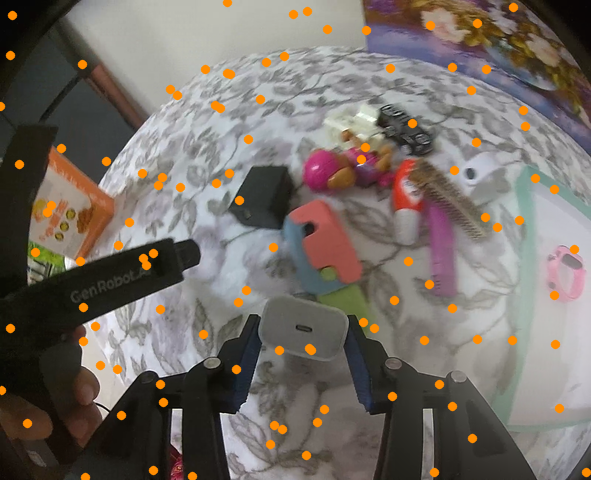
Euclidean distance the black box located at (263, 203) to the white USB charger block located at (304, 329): 107 millimeters
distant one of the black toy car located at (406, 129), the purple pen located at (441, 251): The black toy car
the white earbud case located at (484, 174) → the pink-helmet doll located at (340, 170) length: 117 millimeters
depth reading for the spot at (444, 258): 142 millimeters
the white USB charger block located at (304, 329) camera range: 106 millimeters
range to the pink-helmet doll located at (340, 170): 164 millimeters
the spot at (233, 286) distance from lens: 187 millimeters
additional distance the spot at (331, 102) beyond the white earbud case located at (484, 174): 123 millimeters
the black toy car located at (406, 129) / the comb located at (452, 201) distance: 91 millimeters
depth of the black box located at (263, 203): 173 millimeters
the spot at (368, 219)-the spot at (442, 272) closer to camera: The spot at (442, 272)
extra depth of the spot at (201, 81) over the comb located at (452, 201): 276 millimeters
